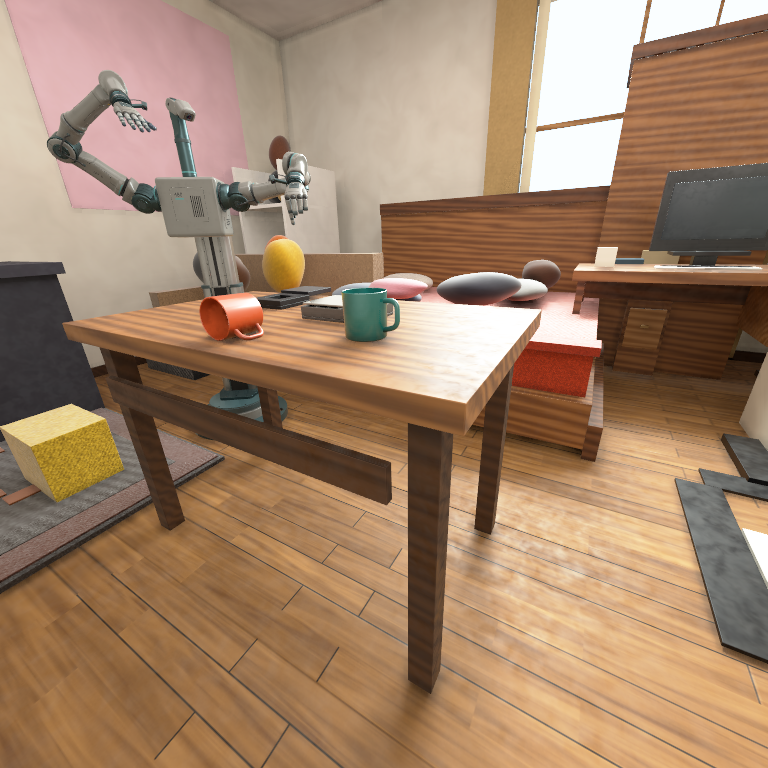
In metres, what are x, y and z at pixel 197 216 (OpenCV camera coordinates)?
(-0.851, -0.764, 1.606)

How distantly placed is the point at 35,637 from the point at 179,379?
6.757ft

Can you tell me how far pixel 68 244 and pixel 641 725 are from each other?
3.84 meters

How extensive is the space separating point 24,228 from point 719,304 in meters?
4.70

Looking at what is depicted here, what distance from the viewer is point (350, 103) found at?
3666 millimetres

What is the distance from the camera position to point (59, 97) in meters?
2.42

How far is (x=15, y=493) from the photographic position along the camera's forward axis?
1460 mm

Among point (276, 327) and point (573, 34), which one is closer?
point (276, 327)

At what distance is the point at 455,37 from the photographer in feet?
9.96

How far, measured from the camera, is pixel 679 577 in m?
1.08

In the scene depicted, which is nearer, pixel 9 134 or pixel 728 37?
pixel 728 37

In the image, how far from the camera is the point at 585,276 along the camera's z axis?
2047 millimetres

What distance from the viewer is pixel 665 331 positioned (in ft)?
8.32

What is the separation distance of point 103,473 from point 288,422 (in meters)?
0.86

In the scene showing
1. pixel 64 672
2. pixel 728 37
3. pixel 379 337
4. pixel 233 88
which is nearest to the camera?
pixel 379 337

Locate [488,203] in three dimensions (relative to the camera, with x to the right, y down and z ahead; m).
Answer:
(0.898, -1.551, 3.025)

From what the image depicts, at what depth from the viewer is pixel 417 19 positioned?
3126mm

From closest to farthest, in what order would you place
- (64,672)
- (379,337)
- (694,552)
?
(379,337) → (64,672) → (694,552)

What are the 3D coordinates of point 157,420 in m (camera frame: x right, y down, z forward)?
(-1.372, 0.221, 2.133)

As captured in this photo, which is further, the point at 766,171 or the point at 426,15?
the point at 426,15

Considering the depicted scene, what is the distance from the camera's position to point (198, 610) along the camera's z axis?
1020 millimetres

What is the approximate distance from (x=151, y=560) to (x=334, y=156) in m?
4.20

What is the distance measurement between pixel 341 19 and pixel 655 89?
3005 mm
